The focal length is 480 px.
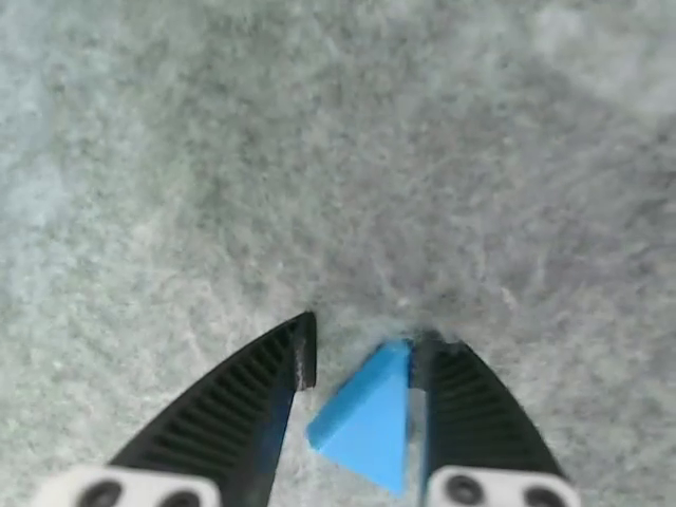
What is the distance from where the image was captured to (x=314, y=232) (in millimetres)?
115

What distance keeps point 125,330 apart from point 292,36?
3.67 inches

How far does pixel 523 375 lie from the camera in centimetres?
11.7

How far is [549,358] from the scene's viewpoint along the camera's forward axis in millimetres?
114

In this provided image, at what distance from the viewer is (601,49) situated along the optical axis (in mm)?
91

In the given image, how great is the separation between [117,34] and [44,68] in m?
0.022

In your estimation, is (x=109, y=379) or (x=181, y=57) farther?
(x=109, y=379)

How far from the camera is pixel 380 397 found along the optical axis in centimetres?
11.5

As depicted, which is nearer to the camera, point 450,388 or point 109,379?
point 450,388

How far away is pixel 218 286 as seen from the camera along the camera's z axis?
0.127 m

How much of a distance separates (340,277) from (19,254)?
3.67 inches

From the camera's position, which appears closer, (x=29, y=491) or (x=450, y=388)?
(x=450, y=388)

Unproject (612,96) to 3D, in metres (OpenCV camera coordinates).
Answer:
(0.054, -0.029, 0.093)

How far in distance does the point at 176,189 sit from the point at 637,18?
10.4cm

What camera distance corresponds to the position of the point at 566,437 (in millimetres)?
120

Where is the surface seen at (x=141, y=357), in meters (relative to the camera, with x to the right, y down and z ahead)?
(-0.056, 0.032, 0.141)

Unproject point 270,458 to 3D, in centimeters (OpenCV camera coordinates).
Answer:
(-1.2, 4.3, 9.8)

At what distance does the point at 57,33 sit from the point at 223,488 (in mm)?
106

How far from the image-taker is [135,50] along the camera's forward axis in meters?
0.109

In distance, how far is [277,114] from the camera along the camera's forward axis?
107mm

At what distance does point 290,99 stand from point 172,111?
2.9cm
